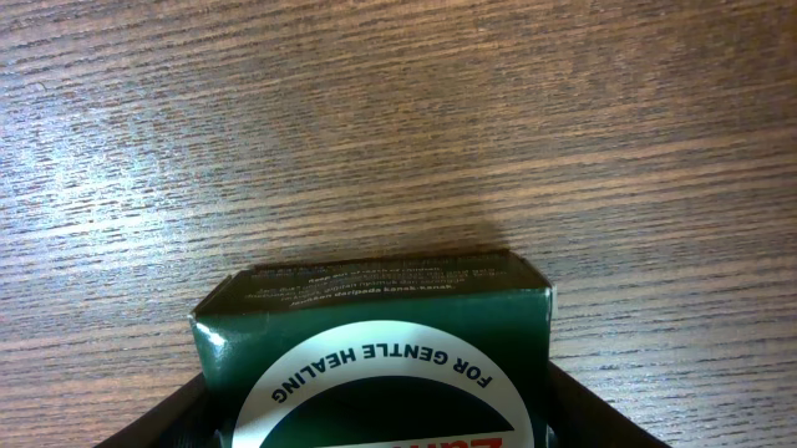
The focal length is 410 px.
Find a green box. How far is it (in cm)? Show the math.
Position in the image: (369, 354)
Edge pixels: (200, 353), (547, 348)
Size in pixels = √((547 − 200)² + (353 − 348)²) = 347 px
Physical size ≈ 6.1 cm
Depth = focal length × physical size ÷ size in pixels = 410 × 6.1 ÷ 347 = 7.2 cm
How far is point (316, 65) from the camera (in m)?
0.087
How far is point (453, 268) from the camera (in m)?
0.084
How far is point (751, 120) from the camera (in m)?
0.085
